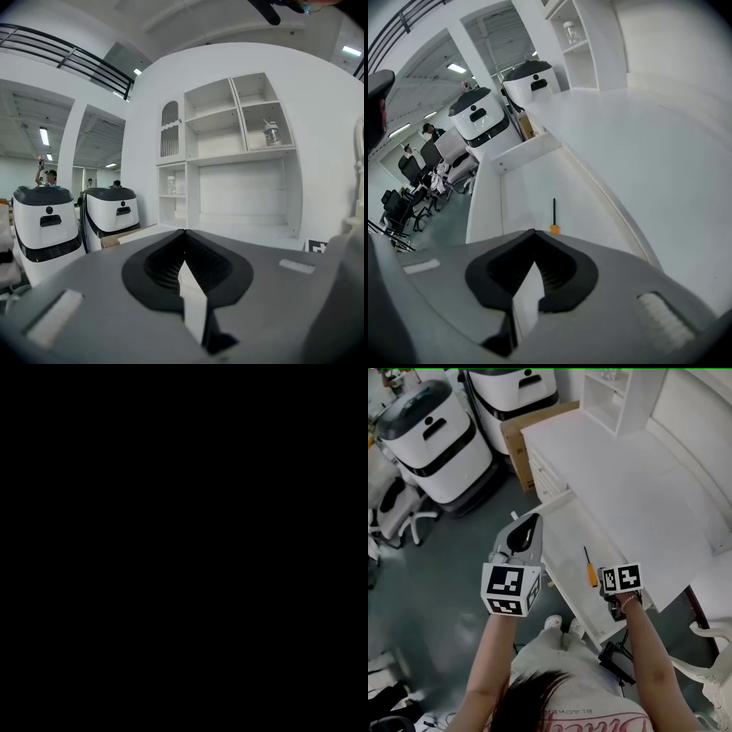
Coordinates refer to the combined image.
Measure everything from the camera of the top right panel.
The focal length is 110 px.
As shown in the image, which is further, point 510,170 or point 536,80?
point 536,80

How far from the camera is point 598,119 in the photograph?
0.825 ft

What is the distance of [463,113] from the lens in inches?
26.24

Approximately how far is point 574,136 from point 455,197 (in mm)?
2165

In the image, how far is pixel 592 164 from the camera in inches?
6.55

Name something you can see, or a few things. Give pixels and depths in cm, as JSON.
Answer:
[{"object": "screwdriver", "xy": [554, 229], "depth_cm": 23.0}]

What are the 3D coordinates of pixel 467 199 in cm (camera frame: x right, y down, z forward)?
(-125.9, 29.2, 134.5)

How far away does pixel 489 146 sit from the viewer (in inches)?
38.10

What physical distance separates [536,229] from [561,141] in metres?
0.21

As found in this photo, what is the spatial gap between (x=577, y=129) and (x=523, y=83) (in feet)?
3.03

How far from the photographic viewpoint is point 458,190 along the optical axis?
1520 mm

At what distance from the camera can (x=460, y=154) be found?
1211 mm

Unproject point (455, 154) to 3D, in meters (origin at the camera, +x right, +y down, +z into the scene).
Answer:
(-1.362, -0.400, 1.180)

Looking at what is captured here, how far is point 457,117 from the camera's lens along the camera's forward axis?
663mm

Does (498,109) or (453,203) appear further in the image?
(453,203)

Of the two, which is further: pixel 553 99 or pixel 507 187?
pixel 553 99

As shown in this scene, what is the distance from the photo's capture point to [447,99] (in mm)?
2675

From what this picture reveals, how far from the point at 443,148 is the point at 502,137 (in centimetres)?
105.0
